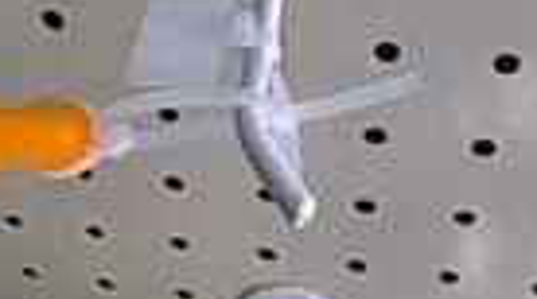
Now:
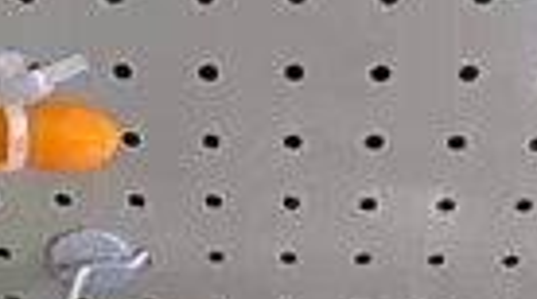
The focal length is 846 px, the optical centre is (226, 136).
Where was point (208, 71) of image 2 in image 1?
[483, 147]
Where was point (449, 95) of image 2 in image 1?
out of view
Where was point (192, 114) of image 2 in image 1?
[456, 190]
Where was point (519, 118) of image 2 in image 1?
out of view
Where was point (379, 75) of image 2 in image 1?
out of view
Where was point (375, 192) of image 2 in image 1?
out of view
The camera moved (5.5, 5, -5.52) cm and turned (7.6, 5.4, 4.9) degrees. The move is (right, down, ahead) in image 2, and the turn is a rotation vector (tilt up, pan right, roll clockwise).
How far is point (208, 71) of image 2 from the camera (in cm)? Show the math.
Same point in image 1: (483, 147)
Lens distortion: small
Without the rotation = (483, 147) rotated by (-7.6, -5.4, -4.9) degrees = (405, 240)
Parallax in x = 405 - 208 = 197 px
Pixels from centre = 405 - 226 = 179 px
Depth = (focal length * move right - pixels from centre * move ahead) / parallax = (846 * 5.5 - 179 * (-5.52)) / 197 = (4653 - (-988.08)) / 197 = 5641.08 / 197 = 28.6 cm
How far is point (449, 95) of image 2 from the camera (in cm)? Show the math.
Same point in image 1: out of view, so can't triangulate
Estimated depth: about 28.5 cm
